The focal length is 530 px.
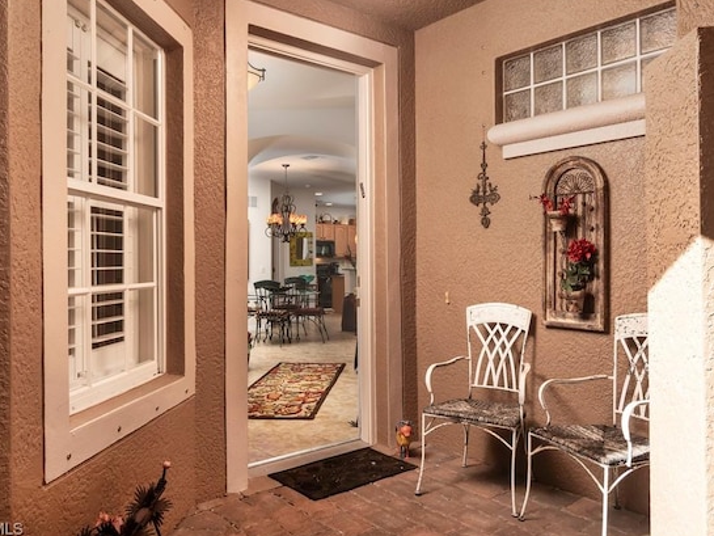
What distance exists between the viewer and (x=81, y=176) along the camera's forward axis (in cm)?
195

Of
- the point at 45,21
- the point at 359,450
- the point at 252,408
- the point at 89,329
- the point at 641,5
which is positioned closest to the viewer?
the point at 45,21

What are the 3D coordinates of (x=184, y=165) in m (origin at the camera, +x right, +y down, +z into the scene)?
(-0.83, -0.49, 2.54)

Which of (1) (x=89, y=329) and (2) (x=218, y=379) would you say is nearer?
(1) (x=89, y=329)

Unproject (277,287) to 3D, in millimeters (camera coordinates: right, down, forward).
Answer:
(-1350, 332, 8990)

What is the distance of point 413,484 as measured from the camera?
302 centimetres

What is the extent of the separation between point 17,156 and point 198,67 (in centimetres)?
145

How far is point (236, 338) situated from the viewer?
289cm

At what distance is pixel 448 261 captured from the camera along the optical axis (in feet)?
11.6

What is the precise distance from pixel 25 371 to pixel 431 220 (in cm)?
265

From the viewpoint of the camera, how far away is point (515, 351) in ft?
10.5

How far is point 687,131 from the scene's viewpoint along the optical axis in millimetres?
1375

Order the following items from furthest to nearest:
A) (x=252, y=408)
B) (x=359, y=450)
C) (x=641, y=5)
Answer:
(x=252, y=408) > (x=359, y=450) > (x=641, y=5)

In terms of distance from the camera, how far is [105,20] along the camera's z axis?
209 cm

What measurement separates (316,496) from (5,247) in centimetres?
204

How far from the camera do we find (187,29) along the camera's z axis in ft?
8.42

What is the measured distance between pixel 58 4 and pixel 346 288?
12.1 meters

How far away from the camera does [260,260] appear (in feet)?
38.9

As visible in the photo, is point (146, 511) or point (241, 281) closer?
point (146, 511)

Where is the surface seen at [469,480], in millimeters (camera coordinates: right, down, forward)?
(648, 1222, 3079)

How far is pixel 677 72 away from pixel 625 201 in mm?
1406

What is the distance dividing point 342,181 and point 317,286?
2.54 metres
